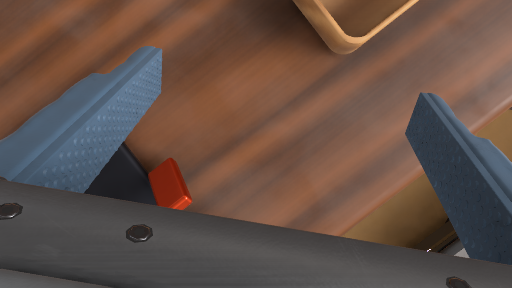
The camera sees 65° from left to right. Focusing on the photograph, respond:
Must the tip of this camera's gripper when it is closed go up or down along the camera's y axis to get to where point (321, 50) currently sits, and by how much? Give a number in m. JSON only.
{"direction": "up", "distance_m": 0.051}

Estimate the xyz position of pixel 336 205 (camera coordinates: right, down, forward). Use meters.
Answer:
(0.068, 0.052, 0.340)

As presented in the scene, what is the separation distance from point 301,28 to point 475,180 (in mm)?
227

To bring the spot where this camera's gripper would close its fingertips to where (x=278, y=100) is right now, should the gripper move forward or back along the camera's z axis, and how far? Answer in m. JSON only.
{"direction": "forward", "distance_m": 0.131}

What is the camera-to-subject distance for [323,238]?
0.079 meters

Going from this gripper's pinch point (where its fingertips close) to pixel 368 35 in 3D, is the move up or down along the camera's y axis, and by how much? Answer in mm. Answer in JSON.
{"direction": "up", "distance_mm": 50}

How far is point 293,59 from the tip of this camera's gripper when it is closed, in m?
0.138

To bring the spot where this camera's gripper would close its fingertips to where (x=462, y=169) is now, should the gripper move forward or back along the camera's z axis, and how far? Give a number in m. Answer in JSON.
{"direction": "back", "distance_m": 0.059}

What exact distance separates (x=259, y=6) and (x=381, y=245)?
0.288 metres

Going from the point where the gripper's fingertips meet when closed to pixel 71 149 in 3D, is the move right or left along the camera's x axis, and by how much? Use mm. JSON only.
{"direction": "left", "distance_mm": 70}

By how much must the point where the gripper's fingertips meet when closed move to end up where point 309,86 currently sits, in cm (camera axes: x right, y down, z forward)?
(2.9, -2.1, 13.0)

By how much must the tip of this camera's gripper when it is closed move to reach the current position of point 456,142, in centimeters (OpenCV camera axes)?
(6.1, 2.6, -5.1)

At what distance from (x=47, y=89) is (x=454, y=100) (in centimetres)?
33.9

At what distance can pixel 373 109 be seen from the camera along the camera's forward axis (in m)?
0.336

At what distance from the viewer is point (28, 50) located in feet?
1.108

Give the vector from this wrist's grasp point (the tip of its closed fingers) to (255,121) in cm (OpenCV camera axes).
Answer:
(-1.6, 0.8, 13.2)

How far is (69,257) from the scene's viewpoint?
2.60 inches

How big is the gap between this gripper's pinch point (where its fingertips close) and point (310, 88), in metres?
0.135

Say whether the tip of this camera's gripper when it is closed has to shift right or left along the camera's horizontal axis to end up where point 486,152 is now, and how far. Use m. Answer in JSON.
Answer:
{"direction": "right", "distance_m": 0.069}

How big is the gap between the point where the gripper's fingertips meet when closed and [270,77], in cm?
13.4
